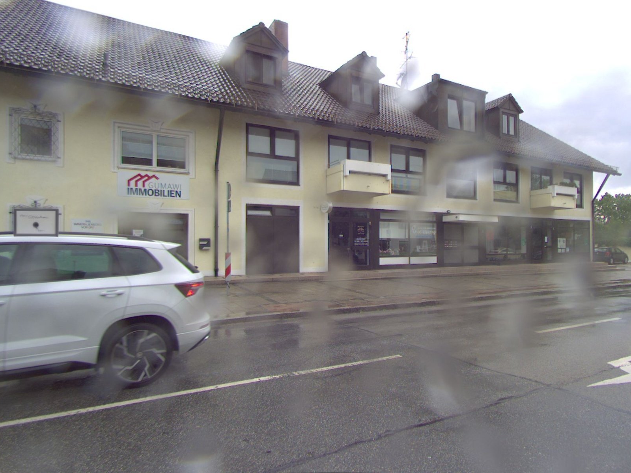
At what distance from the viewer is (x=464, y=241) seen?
2105cm

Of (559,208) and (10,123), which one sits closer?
(10,123)

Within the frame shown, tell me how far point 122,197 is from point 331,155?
26.3 feet

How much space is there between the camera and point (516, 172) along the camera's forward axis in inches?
861

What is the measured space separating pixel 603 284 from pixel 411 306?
10.0 metres

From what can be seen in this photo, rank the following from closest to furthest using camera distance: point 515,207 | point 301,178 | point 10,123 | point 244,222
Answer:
1. point 10,123
2. point 244,222
3. point 301,178
4. point 515,207

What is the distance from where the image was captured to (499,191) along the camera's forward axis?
21356mm

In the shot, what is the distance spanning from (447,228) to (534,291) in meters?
7.30

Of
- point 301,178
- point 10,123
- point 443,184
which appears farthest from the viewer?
point 443,184

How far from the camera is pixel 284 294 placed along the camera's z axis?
10672 mm

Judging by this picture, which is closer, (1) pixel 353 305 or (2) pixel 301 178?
(1) pixel 353 305

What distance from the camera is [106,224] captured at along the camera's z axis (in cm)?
1270

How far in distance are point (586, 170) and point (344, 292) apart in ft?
75.4

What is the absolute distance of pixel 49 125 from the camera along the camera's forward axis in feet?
39.7

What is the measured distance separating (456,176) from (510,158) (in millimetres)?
3752

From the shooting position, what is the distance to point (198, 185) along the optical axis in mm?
13964

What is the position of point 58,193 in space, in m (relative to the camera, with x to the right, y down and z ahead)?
(-7.74, -1.24, 12.14)

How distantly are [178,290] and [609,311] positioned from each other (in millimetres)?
8860

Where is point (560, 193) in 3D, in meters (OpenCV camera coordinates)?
(14.06, -2.36, 21.64)

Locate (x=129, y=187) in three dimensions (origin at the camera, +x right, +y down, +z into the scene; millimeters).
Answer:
(-6035, -1524, 12966)

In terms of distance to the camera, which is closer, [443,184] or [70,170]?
[70,170]

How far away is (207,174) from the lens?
1407cm

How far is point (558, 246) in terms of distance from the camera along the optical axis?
23513 mm
